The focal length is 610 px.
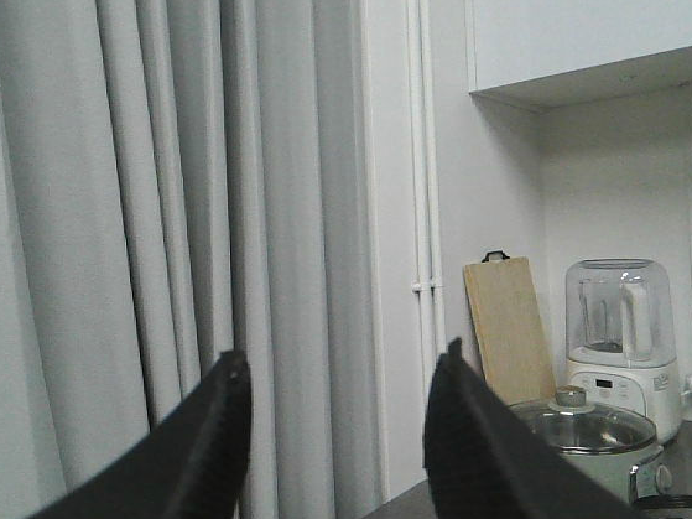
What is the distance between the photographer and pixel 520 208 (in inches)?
58.02

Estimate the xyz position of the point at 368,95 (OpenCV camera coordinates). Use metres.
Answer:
(0.039, -0.287, 1.058)

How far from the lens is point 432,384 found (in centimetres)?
10.9

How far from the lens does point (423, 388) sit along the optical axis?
1143 millimetres

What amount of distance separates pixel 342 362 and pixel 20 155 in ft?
1.874

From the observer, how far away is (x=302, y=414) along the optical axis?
0.934 metres

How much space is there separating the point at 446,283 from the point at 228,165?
539mm

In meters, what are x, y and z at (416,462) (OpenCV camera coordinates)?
(0.126, 0.361, 1.121)

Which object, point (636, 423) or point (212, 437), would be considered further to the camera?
point (636, 423)

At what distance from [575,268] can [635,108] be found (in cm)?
42.5

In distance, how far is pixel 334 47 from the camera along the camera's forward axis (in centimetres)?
100.5

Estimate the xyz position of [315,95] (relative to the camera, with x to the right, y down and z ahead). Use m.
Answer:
(-0.048, -0.254, 0.933)

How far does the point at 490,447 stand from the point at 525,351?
4.475 feet

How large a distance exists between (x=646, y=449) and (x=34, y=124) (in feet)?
2.978

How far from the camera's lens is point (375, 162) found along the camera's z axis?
1.073 metres

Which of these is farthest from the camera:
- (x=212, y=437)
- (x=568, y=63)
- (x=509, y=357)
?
(x=509, y=357)

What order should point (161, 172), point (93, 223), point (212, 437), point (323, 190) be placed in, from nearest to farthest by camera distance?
point (212, 437) < point (93, 223) < point (161, 172) < point (323, 190)

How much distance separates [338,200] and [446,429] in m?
0.912

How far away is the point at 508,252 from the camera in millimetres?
1421

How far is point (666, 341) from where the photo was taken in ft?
4.198

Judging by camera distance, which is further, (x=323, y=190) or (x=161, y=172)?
(x=323, y=190)

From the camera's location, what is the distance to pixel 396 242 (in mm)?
1110

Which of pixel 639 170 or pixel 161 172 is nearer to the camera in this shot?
pixel 161 172
